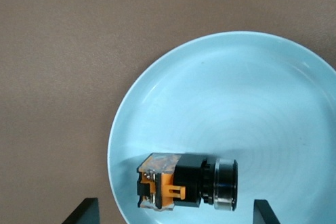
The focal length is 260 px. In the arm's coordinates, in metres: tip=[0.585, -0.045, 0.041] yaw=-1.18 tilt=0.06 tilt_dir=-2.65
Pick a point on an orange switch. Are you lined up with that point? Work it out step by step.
Orange switch: at (177, 183)
Where the gripper would land: (176, 205)
Offset right in the image ~ 0.001 m
Offset up in the image ~ 0.016 m
Image right, in the arm's axes = (cos(yaw), sin(yaw)) = (cos(-1.18), sin(-1.18)) = (0.381, -0.925)
Image up, in the arm's axes = (-sin(yaw), cos(yaw)) = (0.925, 0.381)
Move = offset right * image right + offset up * image up = 0.001 * (0.381, -0.925) + 0.016 * (0.925, 0.381) = (0.015, 0.005) m
Target = tip + move = (0.585, -0.045) + (0.015, 0.005) = (0.600, -0.040) m
Distance to move = sqrt(0.015**2 + 0.005**2) = 0.016 m
Lined up (within 0.02 m)? 0.016 < 0.02, so yes
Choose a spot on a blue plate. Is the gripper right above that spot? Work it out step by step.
Blue plate: at (278, 105)
Where the gripper would land: (176, 205)
Offset right in the image ~ 0.076 m
Offset up in the image ~ 0.062 m
Image right, in the arm's axes = (cos(yaw), sin(yaw)) = (cos(-1.18), sin(-1.18)) = (0.381, -0.925)
Image up, in the arm's axes = (-sin(yaw), cos(yaw)) = (0.925, 0.381)
Move = offset right * image right + offset up * image up = 0.076 * (0.381, -0.925) + 0.062 * (0.925, 0.381) = (0.086, -0.047) m
Target = tip + move = (0.585, -0.045) + (0.086, -0.047) = (0.671, -0.092) m
Distance to move = sqrt(0.086**2 + (-0.047)**2) = 0.098 m
Lined up (within 0.02 m)? 0.098 >= 0.02, so no
